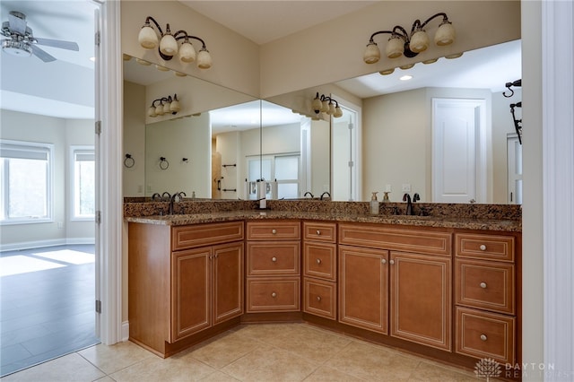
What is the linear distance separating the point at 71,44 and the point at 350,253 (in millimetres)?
3431

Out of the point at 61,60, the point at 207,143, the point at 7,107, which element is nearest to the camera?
the point at 207,143

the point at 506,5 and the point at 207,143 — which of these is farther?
the point at 207,143

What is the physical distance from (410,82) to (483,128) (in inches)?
26.7

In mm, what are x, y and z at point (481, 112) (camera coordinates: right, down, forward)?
(1424, -575, 2295)

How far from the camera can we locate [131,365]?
1.96 meters

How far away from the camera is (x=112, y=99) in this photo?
225 centimetres

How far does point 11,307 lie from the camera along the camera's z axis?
9.70 feet

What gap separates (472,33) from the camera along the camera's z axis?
2.25m

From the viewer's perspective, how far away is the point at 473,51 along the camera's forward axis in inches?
89.0

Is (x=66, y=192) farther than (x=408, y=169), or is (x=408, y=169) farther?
(x=66, y=192)

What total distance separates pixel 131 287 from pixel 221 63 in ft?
7.16

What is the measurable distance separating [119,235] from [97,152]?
621 millimetres

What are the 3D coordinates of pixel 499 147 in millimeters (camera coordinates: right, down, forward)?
(1500, -308, 2213)

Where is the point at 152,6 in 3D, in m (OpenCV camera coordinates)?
(-1.07, -1.46, 2.49)

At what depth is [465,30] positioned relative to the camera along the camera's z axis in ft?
7.45

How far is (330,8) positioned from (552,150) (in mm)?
2382

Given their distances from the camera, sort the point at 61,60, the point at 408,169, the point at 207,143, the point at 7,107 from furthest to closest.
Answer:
the point at 7,107 → the point at 61,60 → the point at 207,143 → the point at 408,169

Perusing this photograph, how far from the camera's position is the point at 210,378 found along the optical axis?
1.82 meters

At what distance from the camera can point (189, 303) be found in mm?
2135

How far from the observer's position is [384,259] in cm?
216

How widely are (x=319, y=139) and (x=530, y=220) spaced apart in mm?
2259

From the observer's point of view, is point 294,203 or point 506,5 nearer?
point 506,5
